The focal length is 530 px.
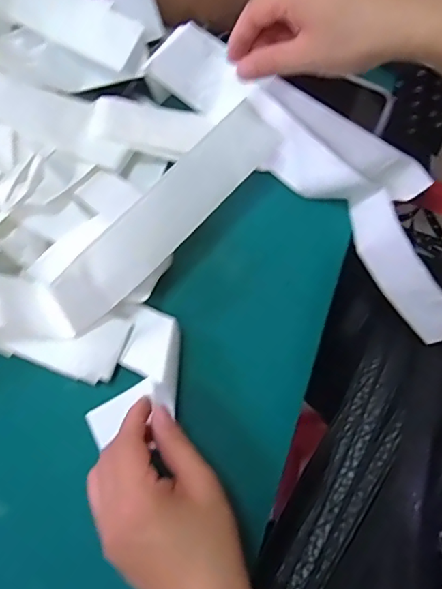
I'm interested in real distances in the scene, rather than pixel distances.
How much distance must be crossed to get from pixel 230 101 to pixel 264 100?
33 mm

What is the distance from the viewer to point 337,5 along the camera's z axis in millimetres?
322

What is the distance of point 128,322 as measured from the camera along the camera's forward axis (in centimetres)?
39.9

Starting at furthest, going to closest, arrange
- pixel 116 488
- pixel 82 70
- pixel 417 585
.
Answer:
1. pixel 82 70
2. pixel 417 585
3. pixel 116 488

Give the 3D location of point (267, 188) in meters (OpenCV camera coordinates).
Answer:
(0.038, -0.089, 0.444)

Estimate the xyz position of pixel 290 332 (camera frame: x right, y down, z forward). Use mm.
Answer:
(53, 29, 415)

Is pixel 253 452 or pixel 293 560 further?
pixel 293 560

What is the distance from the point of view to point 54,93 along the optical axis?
43.6 centimetres

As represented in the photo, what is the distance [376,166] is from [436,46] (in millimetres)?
121

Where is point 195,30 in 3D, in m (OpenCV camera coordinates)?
(-0.022, -0.221, 0.434)

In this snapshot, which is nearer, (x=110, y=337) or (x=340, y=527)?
(x=110, y=337)

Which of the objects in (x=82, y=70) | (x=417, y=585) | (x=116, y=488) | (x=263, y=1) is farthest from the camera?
(x=82, y=70)

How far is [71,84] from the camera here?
17.52 inches

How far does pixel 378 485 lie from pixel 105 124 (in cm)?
36.9

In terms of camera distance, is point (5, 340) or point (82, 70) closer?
point (5, 340)

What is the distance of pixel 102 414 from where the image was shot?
1.263 feet

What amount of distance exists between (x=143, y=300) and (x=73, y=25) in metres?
0.242

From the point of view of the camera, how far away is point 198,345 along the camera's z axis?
39.6 centimetres

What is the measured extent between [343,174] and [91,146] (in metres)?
0.199

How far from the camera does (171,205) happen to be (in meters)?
0.387

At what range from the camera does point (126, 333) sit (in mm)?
396

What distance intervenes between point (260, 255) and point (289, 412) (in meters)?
0.123

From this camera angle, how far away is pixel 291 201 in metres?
0.444
